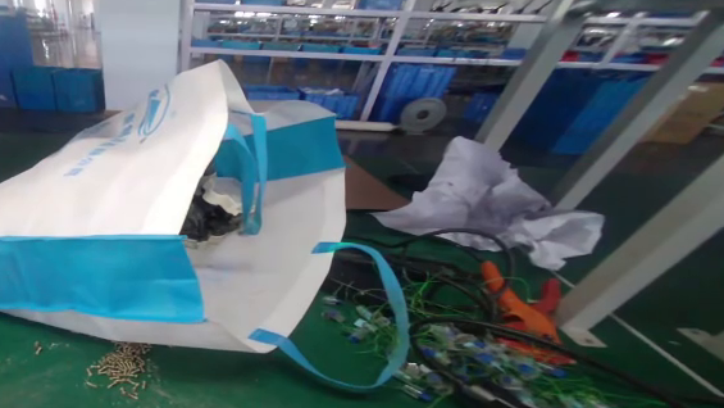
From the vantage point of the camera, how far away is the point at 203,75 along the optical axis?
1.199 feet

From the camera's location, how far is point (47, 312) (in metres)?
0.301

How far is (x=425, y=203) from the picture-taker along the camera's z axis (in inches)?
30.45

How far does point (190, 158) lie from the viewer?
315 millimetres

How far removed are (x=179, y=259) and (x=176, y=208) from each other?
4.7 centimetres

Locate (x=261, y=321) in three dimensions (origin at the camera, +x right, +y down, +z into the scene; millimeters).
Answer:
(-91, 157, 405)

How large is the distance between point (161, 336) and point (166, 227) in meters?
0.148

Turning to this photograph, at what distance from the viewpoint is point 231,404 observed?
0.330 m

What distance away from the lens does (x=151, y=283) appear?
266 mm

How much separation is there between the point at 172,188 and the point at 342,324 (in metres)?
0.305

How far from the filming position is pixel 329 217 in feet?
1.890

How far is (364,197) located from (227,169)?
287mm

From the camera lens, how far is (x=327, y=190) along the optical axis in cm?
59.1

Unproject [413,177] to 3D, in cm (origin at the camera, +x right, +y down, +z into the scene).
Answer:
(10.7, -8.0, 113.6)

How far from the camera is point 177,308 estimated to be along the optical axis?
0.880ft

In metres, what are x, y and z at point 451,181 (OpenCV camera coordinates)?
(0.124, -0.044, 0.771)
